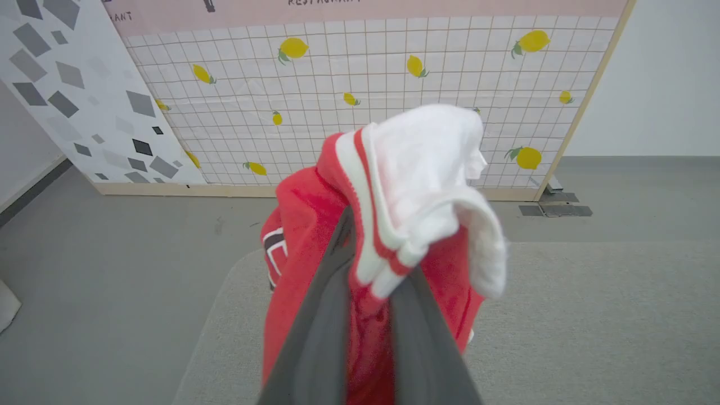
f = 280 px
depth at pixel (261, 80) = 76.3 cm.
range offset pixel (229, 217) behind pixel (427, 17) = 44.4 cm.
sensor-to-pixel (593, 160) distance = 107.8 cm.
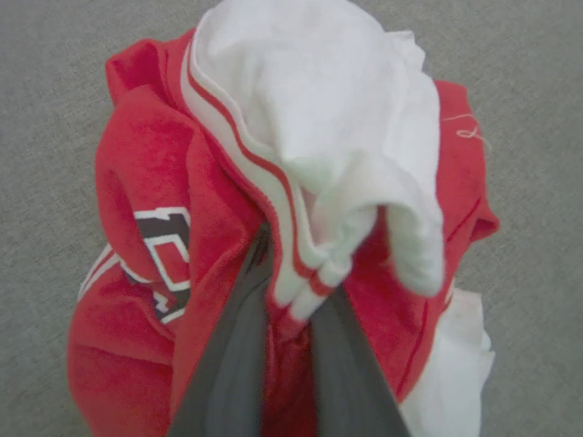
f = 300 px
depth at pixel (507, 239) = 14.4 cm.
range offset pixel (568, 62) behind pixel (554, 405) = 5.1 cm.
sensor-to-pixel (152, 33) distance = 14.3 cm.
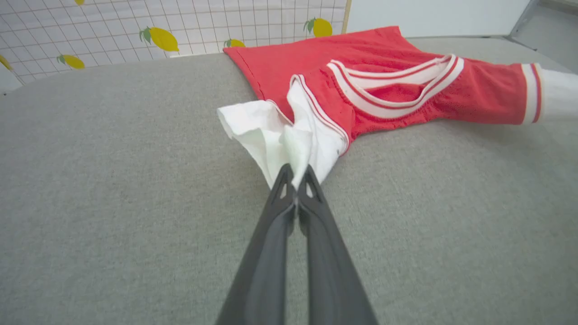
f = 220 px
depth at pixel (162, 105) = 27.1 cm.
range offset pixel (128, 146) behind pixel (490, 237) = 4.7 cm.
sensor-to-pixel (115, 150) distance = 22.3 cm.
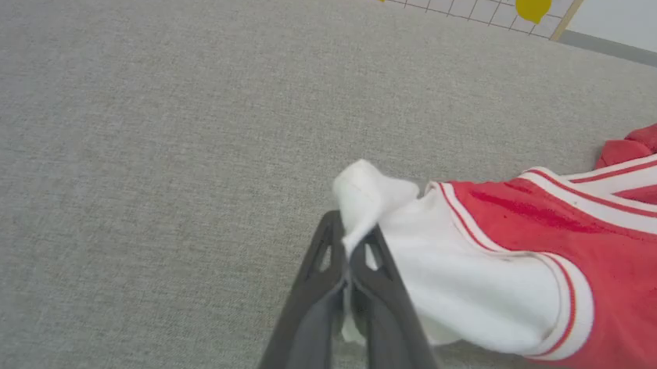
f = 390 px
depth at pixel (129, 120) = 23.2 cm.
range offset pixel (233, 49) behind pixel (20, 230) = 10.1 cm.
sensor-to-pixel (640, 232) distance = 20.0 cm.
